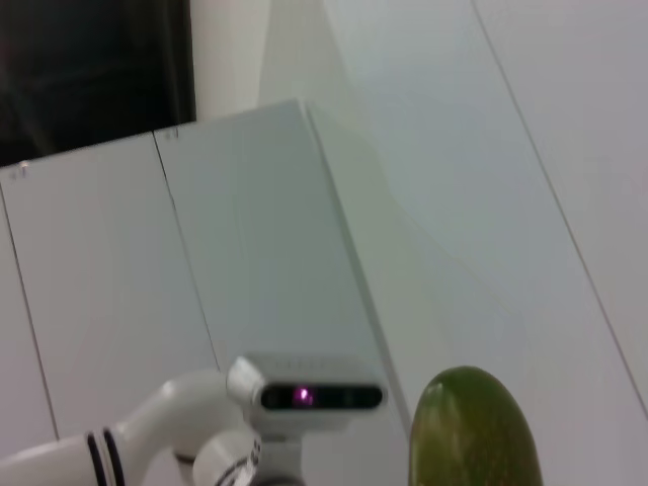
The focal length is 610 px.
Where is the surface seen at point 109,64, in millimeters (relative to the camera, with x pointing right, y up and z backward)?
(-1140, 935, -3192)

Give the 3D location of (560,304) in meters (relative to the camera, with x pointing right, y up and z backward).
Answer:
(0.261, -0.067, -0.700)

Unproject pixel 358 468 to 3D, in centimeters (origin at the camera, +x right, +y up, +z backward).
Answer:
(6.1, -48.3, -133.3)

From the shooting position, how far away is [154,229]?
136.9 centimetres

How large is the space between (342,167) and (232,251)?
316mm

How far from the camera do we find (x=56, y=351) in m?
1.30

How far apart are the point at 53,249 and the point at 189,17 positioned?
4.587 feet

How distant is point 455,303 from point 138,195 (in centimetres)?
78.3

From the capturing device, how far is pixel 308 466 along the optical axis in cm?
131.9

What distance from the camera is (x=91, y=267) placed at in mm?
1337

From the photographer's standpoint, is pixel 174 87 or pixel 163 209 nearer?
pixel 163 209

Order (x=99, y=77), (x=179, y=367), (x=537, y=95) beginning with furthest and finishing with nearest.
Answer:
(x=99, y=77) → (x=179, y=367) → (x=537, y=95)

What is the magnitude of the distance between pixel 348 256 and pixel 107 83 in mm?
2421

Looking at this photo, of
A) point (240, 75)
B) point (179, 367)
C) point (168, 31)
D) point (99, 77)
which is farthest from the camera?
point (99, 77)

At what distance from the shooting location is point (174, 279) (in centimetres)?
135.7

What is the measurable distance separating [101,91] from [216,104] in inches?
48.94

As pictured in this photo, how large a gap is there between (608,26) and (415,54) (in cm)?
35.0

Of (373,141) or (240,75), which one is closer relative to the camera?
(373,141)

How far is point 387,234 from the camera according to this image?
45.91 inches

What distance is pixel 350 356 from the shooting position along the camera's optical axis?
138.0cm

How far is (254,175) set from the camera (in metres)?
1.42

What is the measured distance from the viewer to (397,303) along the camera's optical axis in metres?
1.22

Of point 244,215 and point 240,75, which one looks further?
point 240,75
